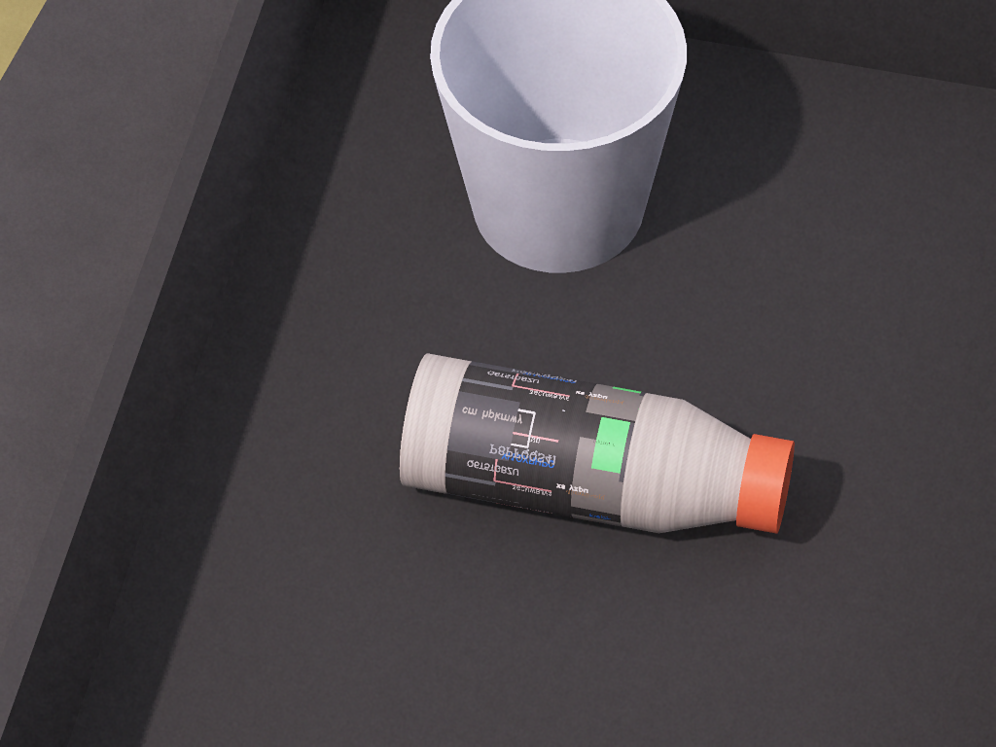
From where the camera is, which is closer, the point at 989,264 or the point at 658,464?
the point at 658,464

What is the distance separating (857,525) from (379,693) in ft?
0.543

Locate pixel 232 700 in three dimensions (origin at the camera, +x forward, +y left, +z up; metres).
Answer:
(1.235, 0.083, -0.103)

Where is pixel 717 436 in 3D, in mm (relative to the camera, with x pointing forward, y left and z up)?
(1246, -70, -20)

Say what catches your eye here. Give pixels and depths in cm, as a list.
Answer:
- cup (558, 99): 135.1 cm

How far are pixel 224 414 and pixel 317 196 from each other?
9.6cm

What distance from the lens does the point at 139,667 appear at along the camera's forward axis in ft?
4.077

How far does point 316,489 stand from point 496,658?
88 millimetres

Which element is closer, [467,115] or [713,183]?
[467,115]

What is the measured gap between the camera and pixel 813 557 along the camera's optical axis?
1264mm

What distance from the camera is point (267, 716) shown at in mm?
1232

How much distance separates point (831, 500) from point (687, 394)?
0.063 meters

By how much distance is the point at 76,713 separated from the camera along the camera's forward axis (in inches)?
48.44

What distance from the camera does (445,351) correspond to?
1.315 metres

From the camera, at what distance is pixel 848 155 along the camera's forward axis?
1362mm

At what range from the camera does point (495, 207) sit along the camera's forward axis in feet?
4.293

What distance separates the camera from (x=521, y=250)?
1325 mm
